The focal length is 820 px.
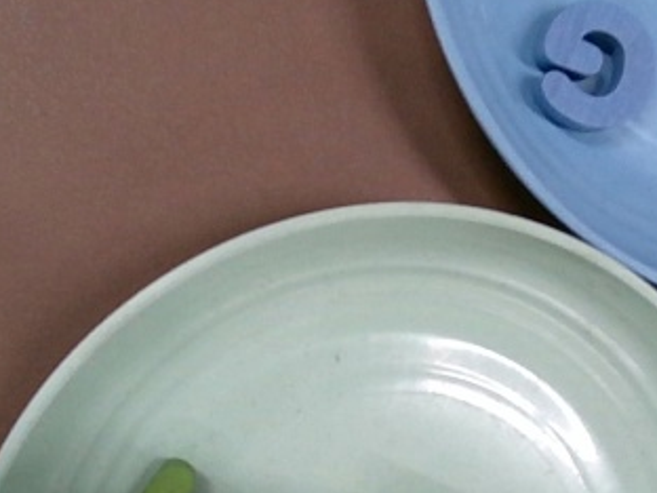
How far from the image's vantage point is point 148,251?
199 millimetres

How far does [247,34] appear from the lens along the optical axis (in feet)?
0.673

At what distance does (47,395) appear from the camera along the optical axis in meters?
0.167

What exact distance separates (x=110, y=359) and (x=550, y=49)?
12.7 cm

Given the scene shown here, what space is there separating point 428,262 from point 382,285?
0.013m

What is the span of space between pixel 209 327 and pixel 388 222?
1.86 inches

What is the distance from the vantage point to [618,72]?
20.9 cm

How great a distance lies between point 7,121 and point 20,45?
0.056 ft

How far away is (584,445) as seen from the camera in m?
0.207

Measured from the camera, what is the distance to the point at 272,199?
20.4cm

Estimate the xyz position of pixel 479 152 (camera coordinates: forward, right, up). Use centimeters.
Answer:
(21.2, 3.9, 2.4)

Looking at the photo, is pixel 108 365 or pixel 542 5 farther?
pixel 542 5

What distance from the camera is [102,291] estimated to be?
0.197 meters

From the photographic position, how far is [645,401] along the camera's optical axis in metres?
0.204

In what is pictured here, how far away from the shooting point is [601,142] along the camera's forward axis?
0.213 m

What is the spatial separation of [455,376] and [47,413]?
0.314 feet

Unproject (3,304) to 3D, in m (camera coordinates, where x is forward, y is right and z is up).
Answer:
(0.194, -0.073, -0.014)

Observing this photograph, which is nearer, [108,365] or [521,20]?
[108,365]

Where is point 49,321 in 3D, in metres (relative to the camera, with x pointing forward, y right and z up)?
(0.195, -0.064, -0.018)

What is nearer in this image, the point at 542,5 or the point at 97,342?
the point at 97,342

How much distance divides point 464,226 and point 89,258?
0.087 m
